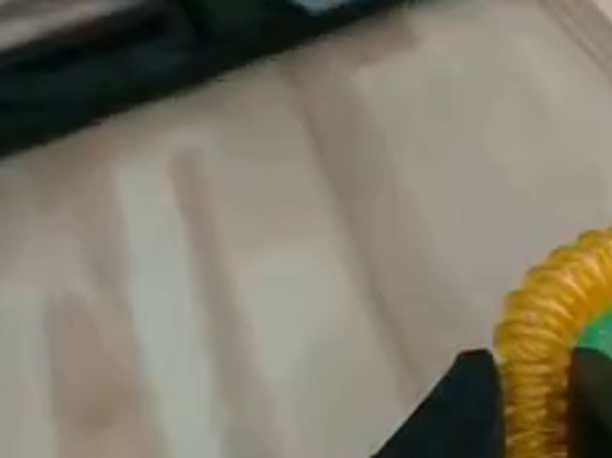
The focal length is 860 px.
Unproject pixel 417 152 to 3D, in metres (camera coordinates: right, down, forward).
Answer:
(0.054, -0.037, 0.411)

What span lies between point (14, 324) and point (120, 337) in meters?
0.06

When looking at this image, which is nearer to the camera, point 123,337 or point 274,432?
point 274,432

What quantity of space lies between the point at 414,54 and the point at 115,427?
23.9 cm

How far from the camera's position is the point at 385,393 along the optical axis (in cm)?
33.0

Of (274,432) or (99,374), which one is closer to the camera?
(274,432)

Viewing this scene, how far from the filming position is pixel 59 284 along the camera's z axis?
0.42m

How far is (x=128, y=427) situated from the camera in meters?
0.36

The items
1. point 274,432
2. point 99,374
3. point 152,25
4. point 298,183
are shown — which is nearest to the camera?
point 274,432

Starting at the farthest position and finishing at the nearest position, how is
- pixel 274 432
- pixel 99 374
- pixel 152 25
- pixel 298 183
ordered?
pixel 152 25 > pixel 298 183 > pixel 99 374 > pixel 274 432

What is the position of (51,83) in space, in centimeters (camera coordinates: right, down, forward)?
(-13.2, -7.7, 49.5)

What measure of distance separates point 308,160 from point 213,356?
4.43 inches

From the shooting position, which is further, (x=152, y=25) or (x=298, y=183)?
(x=152, y=25)

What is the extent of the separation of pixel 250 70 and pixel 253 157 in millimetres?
71

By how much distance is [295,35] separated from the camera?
0.48 metres

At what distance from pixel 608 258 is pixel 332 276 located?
0.27 meters

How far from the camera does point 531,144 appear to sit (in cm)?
39.2

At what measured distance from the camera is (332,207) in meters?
0.40

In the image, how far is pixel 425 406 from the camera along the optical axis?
0.285ft

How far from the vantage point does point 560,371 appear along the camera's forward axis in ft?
0.33

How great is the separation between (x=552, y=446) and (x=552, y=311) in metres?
0.02

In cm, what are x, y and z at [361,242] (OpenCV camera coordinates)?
(2.6, 0.6, 38.4)

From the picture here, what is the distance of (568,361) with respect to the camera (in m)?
0.10
